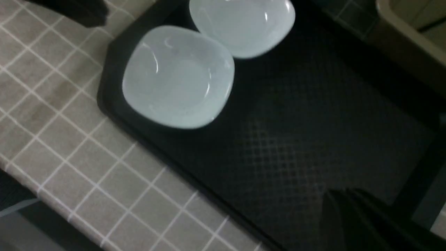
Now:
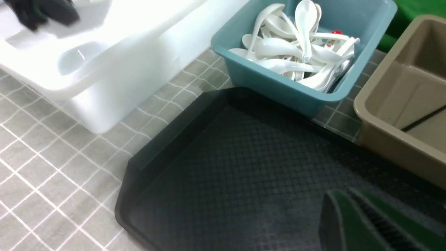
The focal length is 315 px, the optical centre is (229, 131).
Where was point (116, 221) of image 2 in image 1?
[99, 109]
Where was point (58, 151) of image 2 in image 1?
[24, 24]
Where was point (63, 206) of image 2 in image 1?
[39, 90]
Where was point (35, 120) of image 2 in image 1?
out of view
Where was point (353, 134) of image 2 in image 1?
[363, 31]
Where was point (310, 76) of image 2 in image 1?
out of view
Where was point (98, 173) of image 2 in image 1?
[75, 55]
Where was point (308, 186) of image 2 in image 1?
[306, 86]
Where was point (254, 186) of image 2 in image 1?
[249, 82]
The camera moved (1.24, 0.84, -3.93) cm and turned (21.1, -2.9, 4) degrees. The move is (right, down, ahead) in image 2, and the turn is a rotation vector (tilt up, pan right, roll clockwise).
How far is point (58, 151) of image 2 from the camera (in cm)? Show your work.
Same point in image 1: (24, 24)
Lens distortion: small
Without the rotation = (24, 24) rotated by (-21.1, 2.9, -4) degrees = (52, 158)
Parallax in y = 158 − 151 = 7 px, too small to triangulate
Depth ≈ 48.8 cm
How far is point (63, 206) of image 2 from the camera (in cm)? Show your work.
Same point in image 1: (39, 90)
Lens distortion: small
Without the rotation = (39, 90) rotated by (-21.1, 2.9, -4) degrees = (57, 220)
Parallax in y = 220 − 206 = 14 px
Pixels from centre = 220 − 131 = 89 px
Depth = (focal length × move down − pixels from centre × move ahead) ÷ parallax = (315 × 0.84 − 89 × (-3.93)) ÷ 14 = (264.6 − (-349.77)) ÷ 14 = 614.37 ÷ 14 = 43.9 cm
